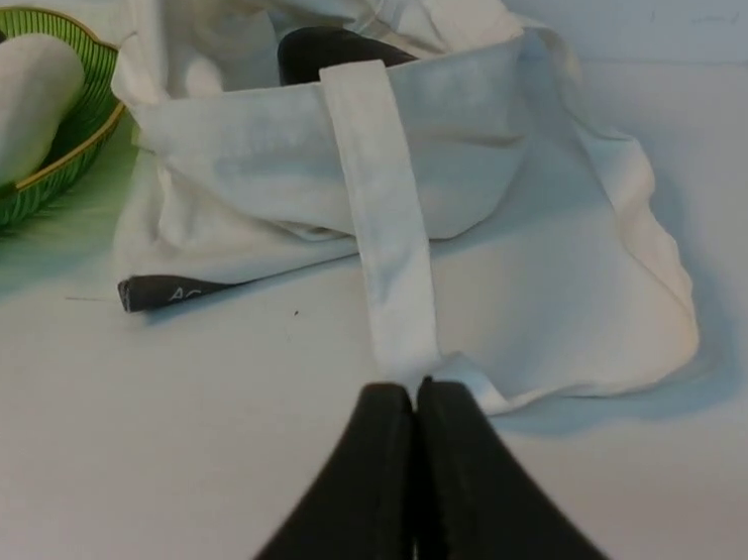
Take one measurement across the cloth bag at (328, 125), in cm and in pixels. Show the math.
Actual size ~ 24.6 cm
Opposite edges: (116, 66), (654, 218)
Apparent size = sqrt((654 - 116)**2 + (218 - 66)**2) = 559 px
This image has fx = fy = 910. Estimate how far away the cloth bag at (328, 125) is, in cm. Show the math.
Depth = focal length * actual size / apparent size = 910 * 24.6 / 559 = 40.0 cm
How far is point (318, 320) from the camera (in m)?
0.355
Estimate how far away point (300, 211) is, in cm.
38.0
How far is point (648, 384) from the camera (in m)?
0.325
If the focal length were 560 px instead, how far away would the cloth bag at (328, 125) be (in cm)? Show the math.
Depth = focal length * actual size / apparent size = 560 * 24.6 / 559 = 24.6 cm
